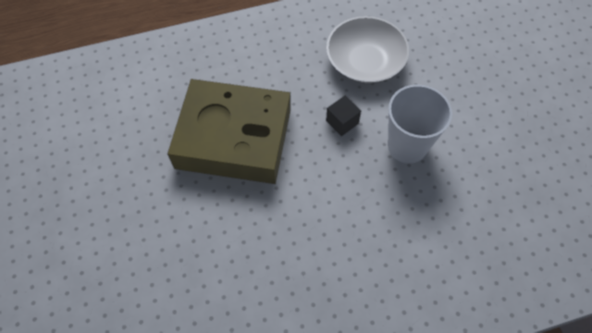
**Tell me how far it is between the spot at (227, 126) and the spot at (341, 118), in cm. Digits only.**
17

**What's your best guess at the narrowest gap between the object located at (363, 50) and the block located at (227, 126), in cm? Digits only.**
9

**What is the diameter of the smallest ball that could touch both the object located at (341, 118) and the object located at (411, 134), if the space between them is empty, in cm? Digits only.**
5

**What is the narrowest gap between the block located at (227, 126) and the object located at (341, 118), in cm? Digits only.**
6

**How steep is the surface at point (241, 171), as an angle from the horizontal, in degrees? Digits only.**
90

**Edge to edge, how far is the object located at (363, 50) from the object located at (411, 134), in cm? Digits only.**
7

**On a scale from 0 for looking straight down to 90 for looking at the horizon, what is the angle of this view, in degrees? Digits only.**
27

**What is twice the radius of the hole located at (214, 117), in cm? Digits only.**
5

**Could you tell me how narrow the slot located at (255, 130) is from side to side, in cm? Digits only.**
2

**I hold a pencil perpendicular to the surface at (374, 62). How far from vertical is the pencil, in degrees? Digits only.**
0

